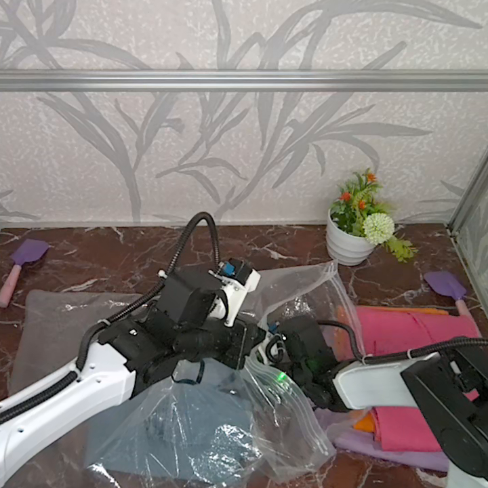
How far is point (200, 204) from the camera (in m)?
1.229
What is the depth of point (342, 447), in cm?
87.3
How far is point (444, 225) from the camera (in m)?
1.252
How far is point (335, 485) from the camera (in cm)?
84.0
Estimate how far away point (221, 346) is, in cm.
68.3
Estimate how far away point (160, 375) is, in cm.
58.6
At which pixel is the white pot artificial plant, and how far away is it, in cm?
(359, 219), 103.0 cm
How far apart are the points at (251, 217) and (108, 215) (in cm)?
36.3
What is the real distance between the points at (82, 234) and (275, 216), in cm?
48.4
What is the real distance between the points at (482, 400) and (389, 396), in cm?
11.3
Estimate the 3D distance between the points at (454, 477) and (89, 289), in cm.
79.3
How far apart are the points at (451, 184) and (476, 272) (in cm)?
21.8
